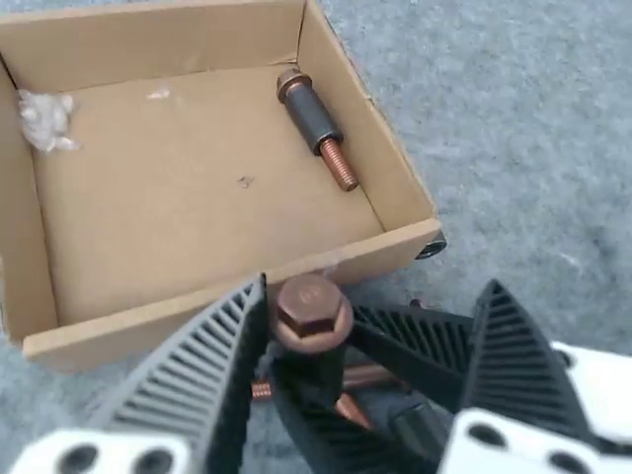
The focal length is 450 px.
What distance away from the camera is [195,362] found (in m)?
0.091

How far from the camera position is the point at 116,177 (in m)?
0.213

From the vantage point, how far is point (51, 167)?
209 mm

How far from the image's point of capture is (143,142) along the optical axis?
8.75 inches

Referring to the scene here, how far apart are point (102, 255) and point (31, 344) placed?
0.196 feet

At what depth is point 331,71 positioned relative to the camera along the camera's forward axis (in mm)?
233

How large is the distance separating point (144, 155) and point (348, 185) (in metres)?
0.101

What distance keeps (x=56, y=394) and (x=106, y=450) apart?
4.83 inches

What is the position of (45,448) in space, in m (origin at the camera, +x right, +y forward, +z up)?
(-0.041, 0.070, -0.033)

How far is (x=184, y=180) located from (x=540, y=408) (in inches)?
7.14

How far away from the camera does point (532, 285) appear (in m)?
0.236

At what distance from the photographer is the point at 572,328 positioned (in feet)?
0.753

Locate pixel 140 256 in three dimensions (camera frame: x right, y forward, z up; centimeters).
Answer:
(-7.5, 20.0, -0.9)

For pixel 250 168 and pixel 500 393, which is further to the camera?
pixel 250 168

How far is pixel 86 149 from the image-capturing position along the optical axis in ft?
0.708

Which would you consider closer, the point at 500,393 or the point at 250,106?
the point at 500,393

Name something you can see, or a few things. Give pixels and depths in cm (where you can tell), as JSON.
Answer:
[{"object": "dark sleeve", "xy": [309, 110], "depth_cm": 22.8}, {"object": "copper threaded length", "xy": [346, 379]}]

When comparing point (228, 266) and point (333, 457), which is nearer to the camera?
point (333, 457)
